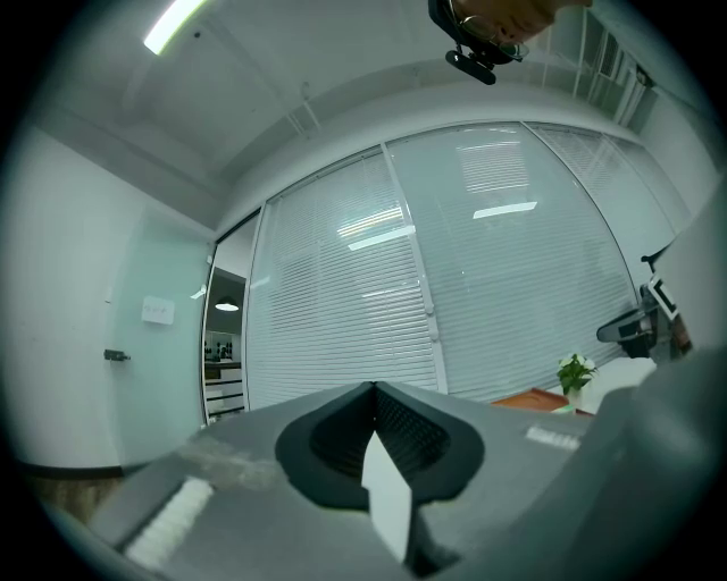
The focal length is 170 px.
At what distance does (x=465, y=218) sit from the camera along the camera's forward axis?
65.7 cm

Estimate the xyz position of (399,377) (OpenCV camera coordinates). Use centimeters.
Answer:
(12.9, 32.8, 60.9)

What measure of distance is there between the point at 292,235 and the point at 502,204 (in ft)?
3.87

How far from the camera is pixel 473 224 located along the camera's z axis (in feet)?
2.10

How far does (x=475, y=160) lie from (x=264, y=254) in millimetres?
1443

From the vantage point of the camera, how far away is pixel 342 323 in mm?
754

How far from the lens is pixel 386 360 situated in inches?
25.34

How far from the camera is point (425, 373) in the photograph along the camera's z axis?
0.58 metres

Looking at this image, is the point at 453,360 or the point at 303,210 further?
the point at 303,210

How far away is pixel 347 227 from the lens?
2.910 ft

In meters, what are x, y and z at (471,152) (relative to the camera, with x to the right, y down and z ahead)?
(0.598, -0.785, 0.713)

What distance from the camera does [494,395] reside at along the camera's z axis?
18.38 inches

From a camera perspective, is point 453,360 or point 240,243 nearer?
point 453,360

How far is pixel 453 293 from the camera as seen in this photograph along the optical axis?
0.61 meters

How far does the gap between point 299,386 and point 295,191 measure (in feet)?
4.44

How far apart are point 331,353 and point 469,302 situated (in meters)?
0.61

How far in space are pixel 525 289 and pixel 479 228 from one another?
309 mm

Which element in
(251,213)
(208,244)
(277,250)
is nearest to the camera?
(277,250)

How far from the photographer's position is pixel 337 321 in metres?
0.77

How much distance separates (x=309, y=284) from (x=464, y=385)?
2.722 feet

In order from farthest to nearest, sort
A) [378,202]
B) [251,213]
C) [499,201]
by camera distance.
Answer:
[251,213] > [378,202] > [499,201]

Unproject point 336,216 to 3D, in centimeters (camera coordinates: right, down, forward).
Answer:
(-16.7, -44.0, 93.9)

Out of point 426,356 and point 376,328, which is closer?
point 426,356
